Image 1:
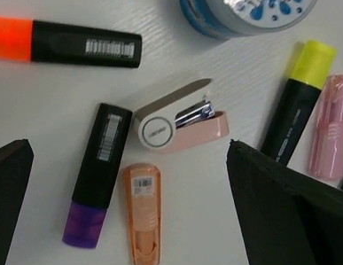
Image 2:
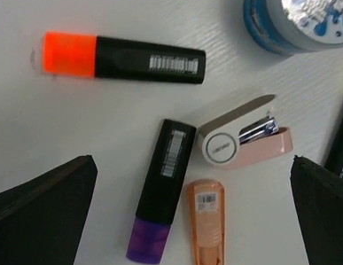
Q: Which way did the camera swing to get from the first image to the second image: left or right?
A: left
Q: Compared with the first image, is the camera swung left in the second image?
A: yes
